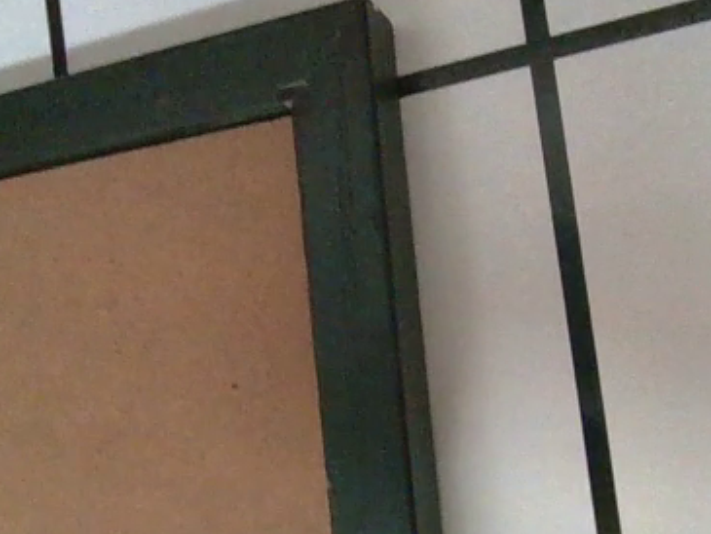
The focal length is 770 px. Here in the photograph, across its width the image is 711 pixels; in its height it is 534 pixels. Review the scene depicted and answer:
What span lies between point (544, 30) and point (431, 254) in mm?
42

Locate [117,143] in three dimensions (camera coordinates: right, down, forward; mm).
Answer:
(-46, -24, 151)

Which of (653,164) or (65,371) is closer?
(653,164)

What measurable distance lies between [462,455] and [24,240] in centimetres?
10.2

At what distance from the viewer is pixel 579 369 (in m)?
0.127

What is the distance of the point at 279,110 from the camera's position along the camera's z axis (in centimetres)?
13.9

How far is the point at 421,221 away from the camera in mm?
138

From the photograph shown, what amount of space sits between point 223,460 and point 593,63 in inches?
3.84

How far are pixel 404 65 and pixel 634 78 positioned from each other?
0.039 m

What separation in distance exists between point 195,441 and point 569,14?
0.103 metres

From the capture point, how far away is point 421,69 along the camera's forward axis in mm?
139

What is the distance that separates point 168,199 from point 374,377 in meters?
0.056

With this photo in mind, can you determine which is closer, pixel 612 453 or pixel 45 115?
pixel 612 453

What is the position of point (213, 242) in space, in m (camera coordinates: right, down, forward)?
(-0.027, -0.004, 0.149)

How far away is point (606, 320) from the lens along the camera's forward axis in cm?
12.6

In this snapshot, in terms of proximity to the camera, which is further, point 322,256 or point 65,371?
point 65,371

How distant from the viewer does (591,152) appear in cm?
12.8

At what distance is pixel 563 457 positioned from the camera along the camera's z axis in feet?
0.416

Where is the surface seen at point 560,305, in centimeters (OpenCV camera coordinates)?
(3.4, 0.6, 12.8)

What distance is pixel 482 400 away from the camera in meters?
0.132

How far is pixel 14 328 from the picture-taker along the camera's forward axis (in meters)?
0.165
